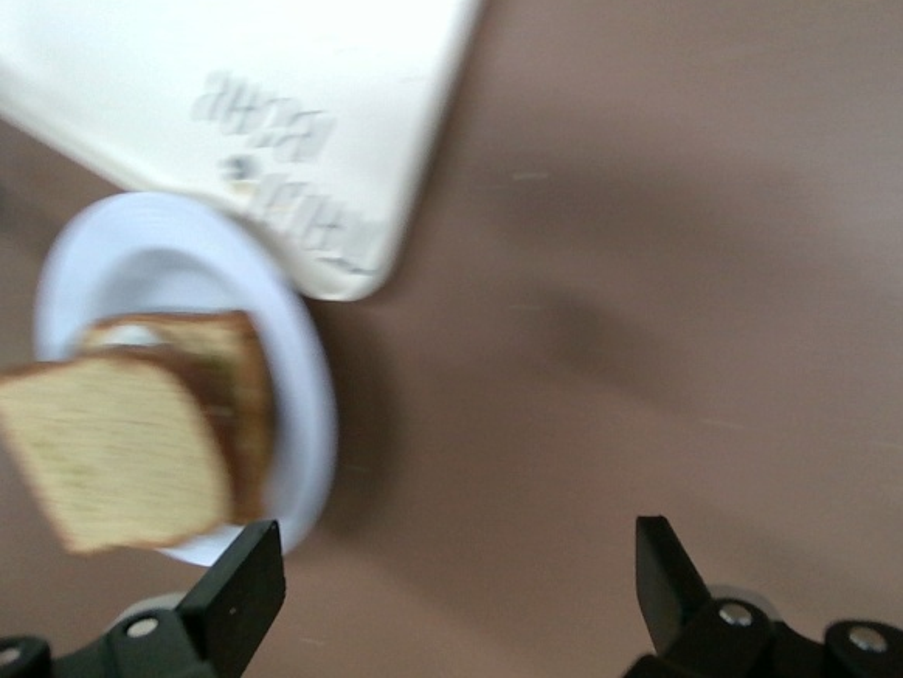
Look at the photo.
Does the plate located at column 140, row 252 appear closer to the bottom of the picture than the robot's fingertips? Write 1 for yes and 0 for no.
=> 0.
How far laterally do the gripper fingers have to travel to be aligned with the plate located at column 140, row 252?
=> Left by 19.2 cm.
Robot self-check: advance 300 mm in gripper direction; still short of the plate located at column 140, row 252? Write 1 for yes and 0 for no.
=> 0
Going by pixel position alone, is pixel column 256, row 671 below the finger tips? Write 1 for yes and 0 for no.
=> 1.
